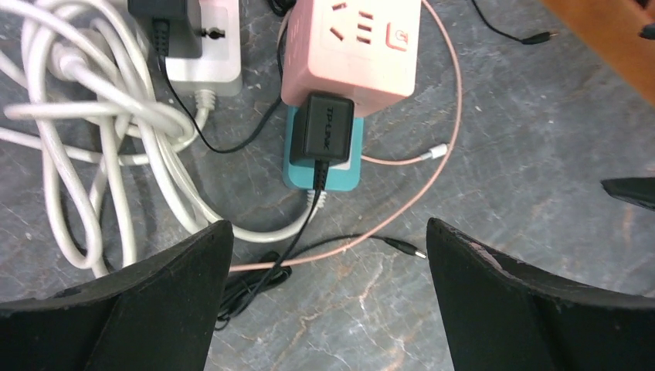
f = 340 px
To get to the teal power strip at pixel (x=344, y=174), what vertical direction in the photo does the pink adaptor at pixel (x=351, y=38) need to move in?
Down.
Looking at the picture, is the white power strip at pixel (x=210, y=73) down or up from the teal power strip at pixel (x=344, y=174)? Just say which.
Up.
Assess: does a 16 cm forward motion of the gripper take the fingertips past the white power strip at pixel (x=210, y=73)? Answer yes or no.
Yes.
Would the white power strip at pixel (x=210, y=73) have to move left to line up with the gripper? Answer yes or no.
No.
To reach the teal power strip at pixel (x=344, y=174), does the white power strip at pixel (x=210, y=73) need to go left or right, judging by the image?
Right.
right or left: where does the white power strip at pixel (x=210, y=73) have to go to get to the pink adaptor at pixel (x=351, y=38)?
Right.
